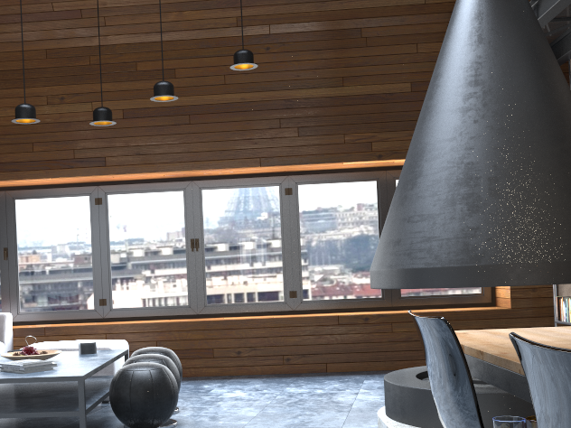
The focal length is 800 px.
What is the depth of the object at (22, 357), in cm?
528.3
